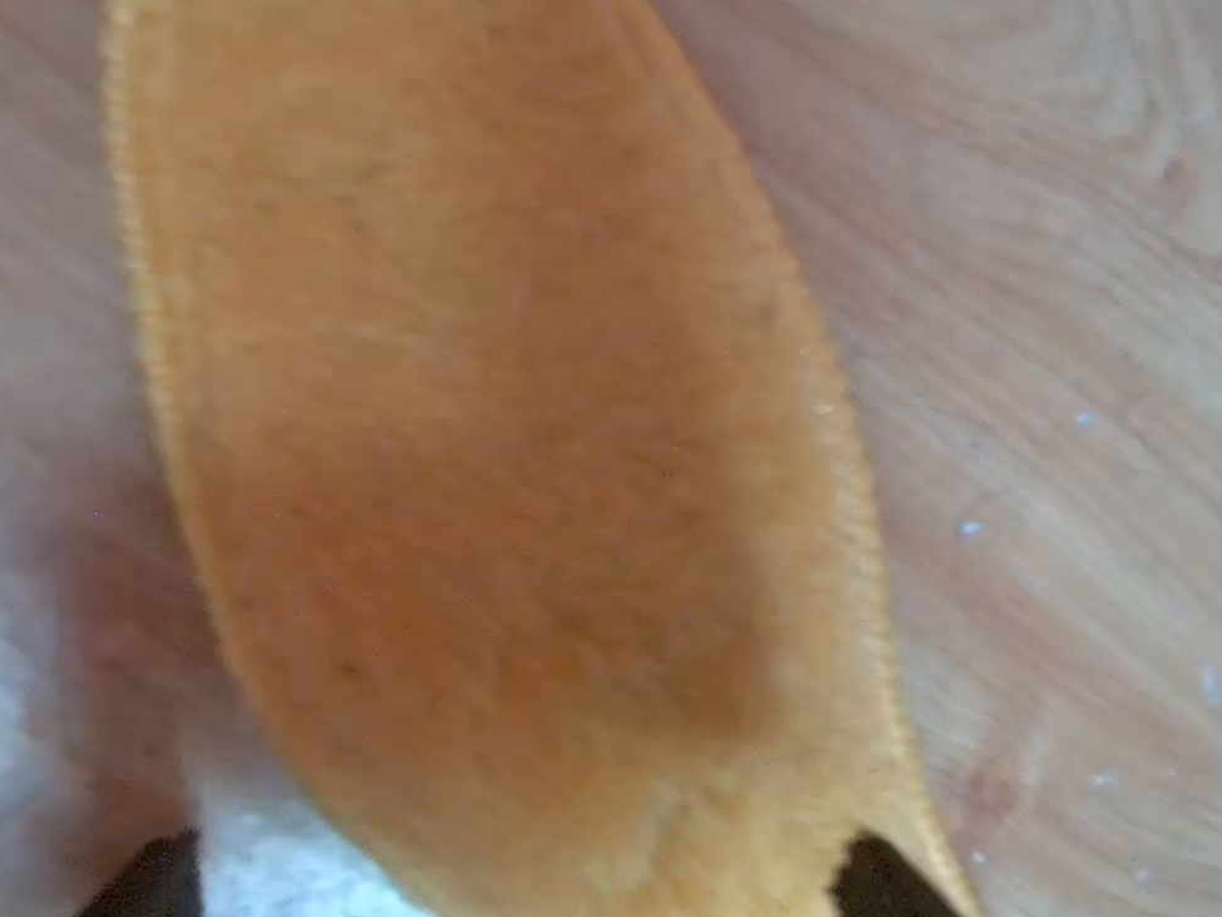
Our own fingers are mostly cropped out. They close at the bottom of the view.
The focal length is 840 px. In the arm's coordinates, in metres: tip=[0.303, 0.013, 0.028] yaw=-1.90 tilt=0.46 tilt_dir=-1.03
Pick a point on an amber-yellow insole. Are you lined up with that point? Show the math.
Amber-yellow insole: at (512, 449)
Where the gripper would land: (485, 833)
Offset right in the image ≈ 0.004 m
Offset up in the image ≈ 0.045 m
Image right, in the arm's axes = (cos(yaw), sin(yaw)) = (cos(-1.90), sin(-1.90)) = (-0.323, -0.946)
Image up, in the arm's axes = (-sin(yaw), cos(yaw)) = (0.946, -0.323)
Move = offset right * image right + offset up * image up = 0.004 * (-0.323, -0.946) + 0.045 * (0.946, -0.323) = (0.041, -0.018) m
Target = tip + move = (0.303, 0.013) + (0.041, -0.018) = (0.344, -0.005) m
Distance to move = sqrt(0.041^2 + (-0.018)^2) = 0.045 m
Lined up (within 0.02 m)? 0.045 >= 0.02, so no
